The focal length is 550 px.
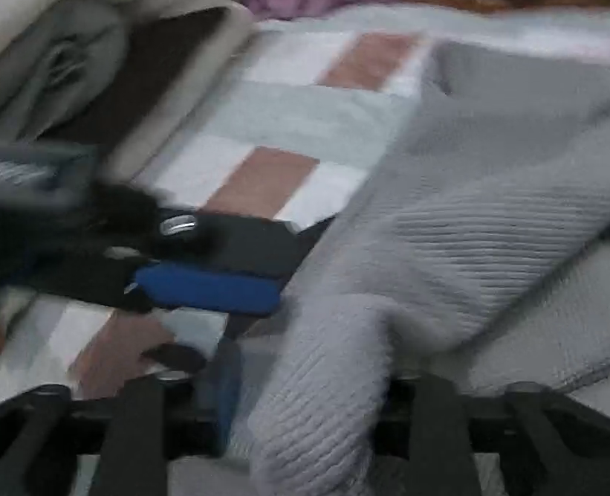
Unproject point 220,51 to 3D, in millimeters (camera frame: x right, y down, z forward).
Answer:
(-77, -179, 481)

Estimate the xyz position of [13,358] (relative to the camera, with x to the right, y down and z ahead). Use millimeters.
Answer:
(-222, 86, 375)

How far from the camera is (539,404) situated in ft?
0.277

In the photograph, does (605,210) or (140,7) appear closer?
(605,210)

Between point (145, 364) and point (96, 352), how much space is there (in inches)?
2.07

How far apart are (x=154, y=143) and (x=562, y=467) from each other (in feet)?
1.421

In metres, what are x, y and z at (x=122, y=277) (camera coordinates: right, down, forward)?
(-0.071, 0.012, 0.210)

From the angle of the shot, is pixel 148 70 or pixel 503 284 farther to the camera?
pixel 148 70

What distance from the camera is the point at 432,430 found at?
0.257 feet

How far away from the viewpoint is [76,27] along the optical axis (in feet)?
1.182

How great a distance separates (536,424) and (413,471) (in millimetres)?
24

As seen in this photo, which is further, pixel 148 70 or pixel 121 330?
pixel 148 70

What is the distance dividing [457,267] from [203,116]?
366 millimetres

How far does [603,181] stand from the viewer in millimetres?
135

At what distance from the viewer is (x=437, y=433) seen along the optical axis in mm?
77

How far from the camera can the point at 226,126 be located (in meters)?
0.428

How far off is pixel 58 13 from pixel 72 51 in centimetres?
3.1

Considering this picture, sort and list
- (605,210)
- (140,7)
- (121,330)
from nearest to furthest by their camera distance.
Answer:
(605,210), (121,330), (140,7)

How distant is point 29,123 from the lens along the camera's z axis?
0.357 m

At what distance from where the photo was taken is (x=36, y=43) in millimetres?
341

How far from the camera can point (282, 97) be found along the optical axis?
0.414 meters

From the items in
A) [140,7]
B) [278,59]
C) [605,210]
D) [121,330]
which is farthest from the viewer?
[278,59]

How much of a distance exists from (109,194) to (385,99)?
24.6cm
